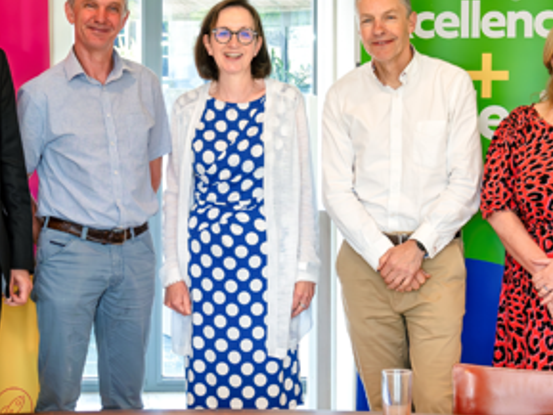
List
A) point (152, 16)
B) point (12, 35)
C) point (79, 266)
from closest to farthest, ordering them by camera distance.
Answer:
point (79, 266) → point (12, 35) → point (152, 16)

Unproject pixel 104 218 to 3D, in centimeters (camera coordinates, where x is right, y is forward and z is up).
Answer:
(-59, 367, -4)

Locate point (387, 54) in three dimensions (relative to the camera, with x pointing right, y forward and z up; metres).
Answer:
(0.38, 3.73, 0.53)

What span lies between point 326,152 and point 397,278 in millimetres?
523

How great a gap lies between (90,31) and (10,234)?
2.47ft

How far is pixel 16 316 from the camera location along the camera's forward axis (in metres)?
4.17

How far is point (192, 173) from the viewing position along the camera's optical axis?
3.69m

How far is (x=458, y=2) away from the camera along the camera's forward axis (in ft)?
14.4

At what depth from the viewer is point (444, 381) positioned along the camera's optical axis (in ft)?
12.2

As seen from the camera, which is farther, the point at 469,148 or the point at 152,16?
the point at 152,16

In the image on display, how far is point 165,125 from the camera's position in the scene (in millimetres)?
4061

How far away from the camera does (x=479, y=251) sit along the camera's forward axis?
4413 mm

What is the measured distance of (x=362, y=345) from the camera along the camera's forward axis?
382 cm

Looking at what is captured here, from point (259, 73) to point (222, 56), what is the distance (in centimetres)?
17

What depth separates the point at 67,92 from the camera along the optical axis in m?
3.72

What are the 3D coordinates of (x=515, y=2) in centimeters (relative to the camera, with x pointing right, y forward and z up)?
(97, 438, 83)

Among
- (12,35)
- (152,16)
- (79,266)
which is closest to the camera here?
(79,266)

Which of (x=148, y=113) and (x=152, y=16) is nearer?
(x=148, y=113)

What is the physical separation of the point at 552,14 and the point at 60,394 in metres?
2.43

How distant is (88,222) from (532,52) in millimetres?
1951

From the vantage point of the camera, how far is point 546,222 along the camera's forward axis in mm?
3484

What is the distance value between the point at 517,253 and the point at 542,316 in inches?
8.5
